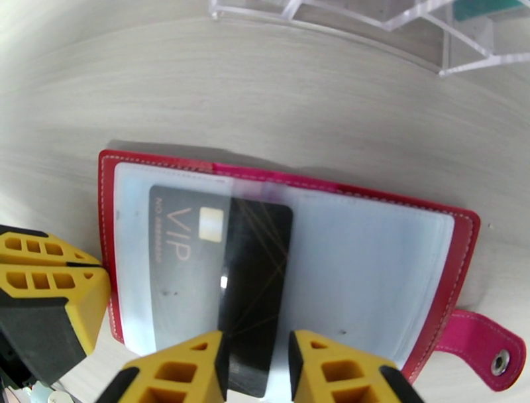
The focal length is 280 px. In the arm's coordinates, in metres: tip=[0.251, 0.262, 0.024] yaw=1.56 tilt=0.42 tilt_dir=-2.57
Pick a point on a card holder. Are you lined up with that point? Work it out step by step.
Card holder: pixel (462, 265)
Where the gripper would land: (272, 337)
Gap right in the picture ≈ 0.070 m
Gap up in the picture ≈ 0.028 m
Picture right, in the arm's axes = (cos(yaw), sin(yaw)) = (cos(1.56), sin(1.56)) = (0.011, 1.000)
Picture up, in the arm's axes = (-sin(yaw), cos(yaw)) = (-1.000, 0.011)
Move = gap right · picture right + gap up · picture up = 0.070 · (0.011, 1.000) + 0.028 · (-1.000, 0.011) = (-0.027, 0.070) m
Goal = tip + move = (0.251, 0.262) + (-0.027, 0.070) = (0.224, 0.332) m
Distance to move = √((-0.027)² + 0.070²) = 0.075 m
Lined up (within 0.02 m)? 0.075 ≥ 0.02, so no
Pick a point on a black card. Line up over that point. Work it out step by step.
Black card: pixel (255, 265)
Where the gripper would land: (272, 337)
Gap right in the picture ≈ -0.005 m
Gap up in the picture ≈ 0.028 m
Picture right, in the arm's axes = (cos(yaw), sin(yaw)) = (cos(1.56), sin(1.56)) = (0.011, 1.000)
Picture up, in the arm's axes = (-sin(yaw), cos(yaw)) = (-1.000, 0.011)
Move = gap right · picture right + gap up · picture up = -0.005 · (0.011, 1.000) + 0.028 · (-1.000, 0.011) = (-0.028, -0.005) m
Goal = tip + move = (0.251, 0.262) + (-0.028, -0.005) = (0.223, 0.257) m
Distance to move = √((-0.028)² + (-0.005)²) = 0.028 m
Lined up before moving (within 0.02 m)? 0.028 ≥ 0.02, so no
